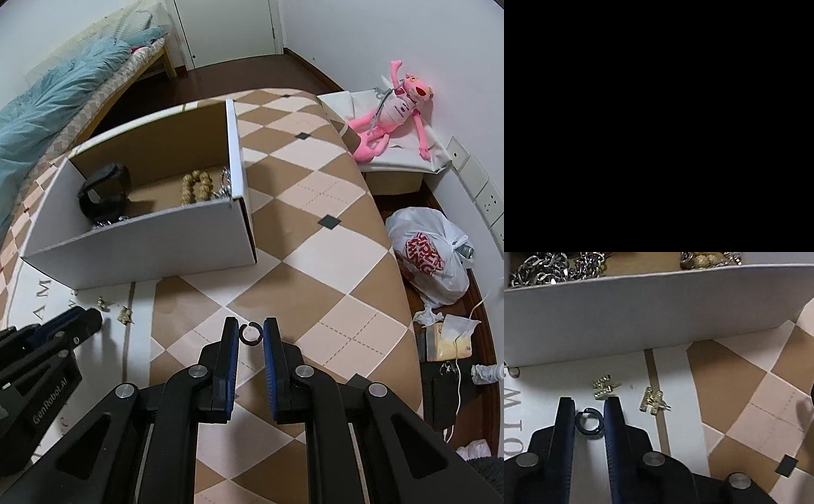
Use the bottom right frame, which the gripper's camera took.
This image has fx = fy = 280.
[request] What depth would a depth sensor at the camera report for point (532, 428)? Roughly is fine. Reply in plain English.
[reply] About 13 cm.
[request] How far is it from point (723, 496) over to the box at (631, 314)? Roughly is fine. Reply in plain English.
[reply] The distance is about 7 cm.
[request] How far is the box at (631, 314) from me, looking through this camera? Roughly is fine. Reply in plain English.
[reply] It's roughly 11 cm from the lens.
